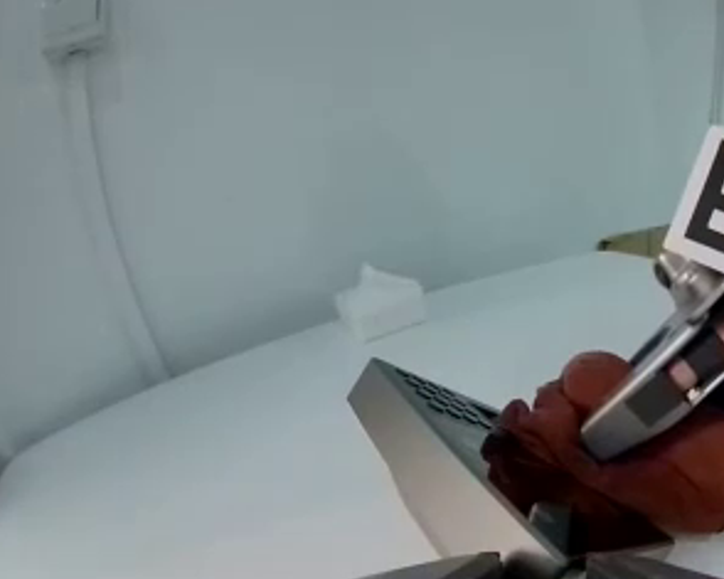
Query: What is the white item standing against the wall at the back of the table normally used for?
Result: It holds tissues for wiping hands, noses or small spills.
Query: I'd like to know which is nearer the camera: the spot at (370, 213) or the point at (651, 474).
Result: Pretty sure it's the point at (651, 474).
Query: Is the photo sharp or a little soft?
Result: A little soft
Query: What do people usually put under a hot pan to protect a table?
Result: A trivet or heat mat
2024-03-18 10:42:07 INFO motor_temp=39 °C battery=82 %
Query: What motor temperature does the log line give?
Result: 39 °C
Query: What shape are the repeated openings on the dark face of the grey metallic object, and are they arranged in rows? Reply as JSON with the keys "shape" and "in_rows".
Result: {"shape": "hexagon", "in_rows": true}
